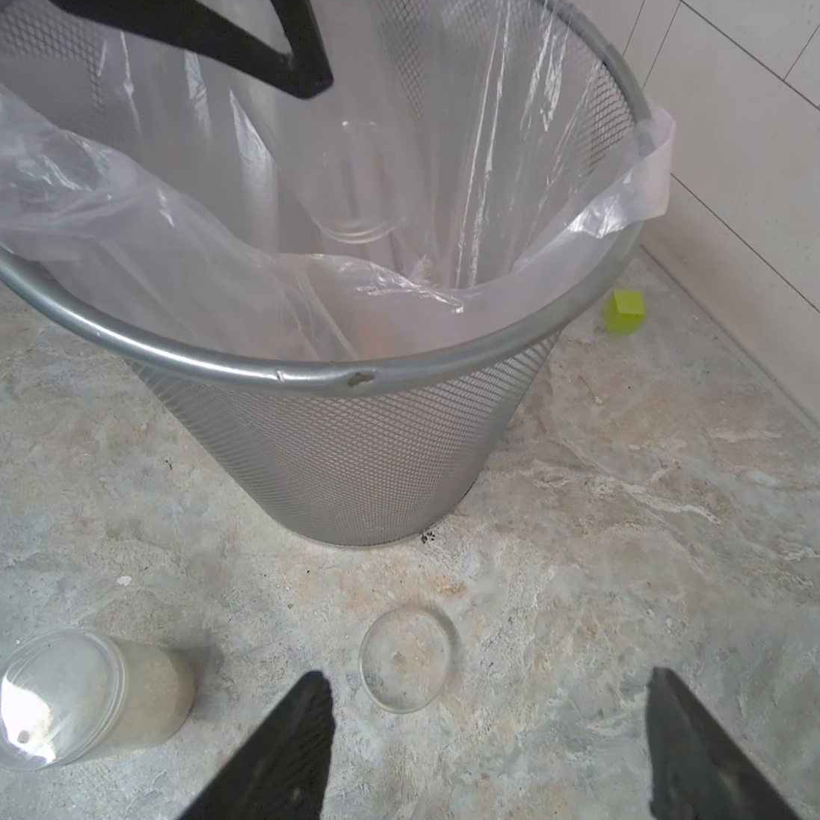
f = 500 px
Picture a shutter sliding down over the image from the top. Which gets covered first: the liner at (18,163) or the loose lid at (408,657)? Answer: the liner
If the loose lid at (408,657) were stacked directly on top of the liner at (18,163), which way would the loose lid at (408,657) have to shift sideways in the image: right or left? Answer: left
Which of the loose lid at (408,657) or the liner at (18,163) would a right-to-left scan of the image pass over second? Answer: the liner
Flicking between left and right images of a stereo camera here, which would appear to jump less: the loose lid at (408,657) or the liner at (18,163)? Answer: the loose lid
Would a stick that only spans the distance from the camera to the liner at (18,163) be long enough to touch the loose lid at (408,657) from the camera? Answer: no
